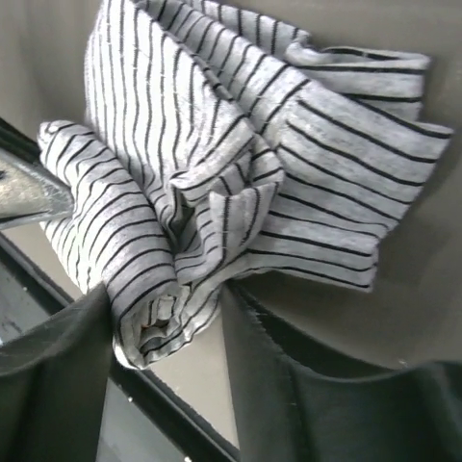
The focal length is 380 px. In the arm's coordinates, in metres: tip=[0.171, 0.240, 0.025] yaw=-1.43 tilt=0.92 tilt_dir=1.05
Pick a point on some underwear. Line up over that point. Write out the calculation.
Underwear: pixel (160, 289)
Where the gripper would land: (199, 271)
Error right in the picture ≈ 0.016 m, ignoring height (the point only appears left of the landing spot because of the viewpoint)
Error up in the picture ≈ 0.012 m, ignoring height (the point only appears below the landing spot because of the viewpoint)
Picture right, in the arm's axes = (cos(yaw), sin(yaw)) = (cos(-1.43), sin(-1.43)) = (0.140, -0.990)
Picture up, in the arm's axes = (-sin(yaw), cos(yaw)) = (0.990, 0.140)
Move = error right × picture right + error up × picture up = 0.016 × (0.140, -0.990) + 0.012 × (0.990, 0.140) = (0.014, -0.014) m
Goal = tip + move = (0.171, 0.240) + (0.014, -0.014) = (0.185, 0.226) m
Distance to move = √(0.014² + (-0.014)²) = 0.01980 m
Lined up to begin with (within 0.02 m)? 0.01980 < 0.02, so yes
